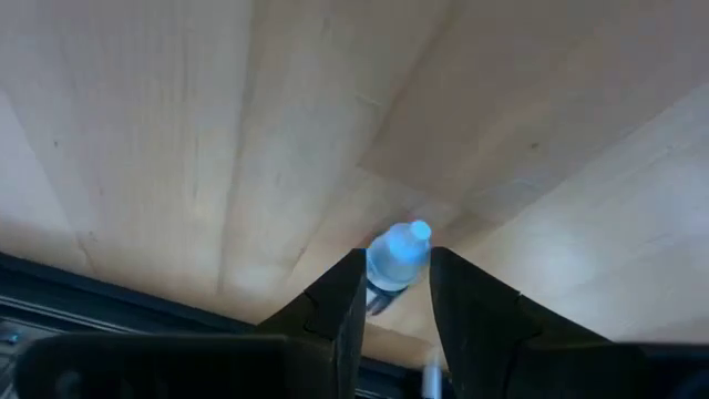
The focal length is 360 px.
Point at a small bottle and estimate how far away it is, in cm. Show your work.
Position in the image: (397, 251)
Edges: (372, 242), (410, 283)
Span in pixels = sqrt((410 - 372)^2 + (283 - 242)^2) = 56 px
Real span: about 1.8 cm
Distance from the camera = focal length * real span / span in pixels = 360 * 1.8 / 56 = 11.6 cm
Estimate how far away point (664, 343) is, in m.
0.152
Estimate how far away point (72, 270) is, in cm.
19.4
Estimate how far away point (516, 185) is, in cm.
9.3
